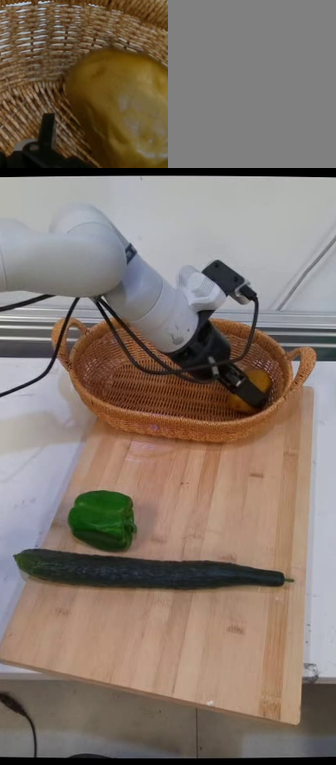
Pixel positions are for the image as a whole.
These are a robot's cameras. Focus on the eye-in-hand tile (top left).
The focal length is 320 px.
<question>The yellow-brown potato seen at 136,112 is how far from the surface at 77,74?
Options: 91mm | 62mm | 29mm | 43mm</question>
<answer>43mm</answer>
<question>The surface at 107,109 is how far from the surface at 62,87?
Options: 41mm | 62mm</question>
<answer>62mm</answer>
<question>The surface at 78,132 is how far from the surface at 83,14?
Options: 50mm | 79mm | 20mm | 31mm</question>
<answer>79mm</answer>
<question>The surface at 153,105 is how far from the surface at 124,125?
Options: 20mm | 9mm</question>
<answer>20mm</answer>
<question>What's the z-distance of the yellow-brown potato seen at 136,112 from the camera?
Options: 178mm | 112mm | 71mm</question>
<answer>178mm</answer>
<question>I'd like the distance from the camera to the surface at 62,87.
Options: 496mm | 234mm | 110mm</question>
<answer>234mm</answer>
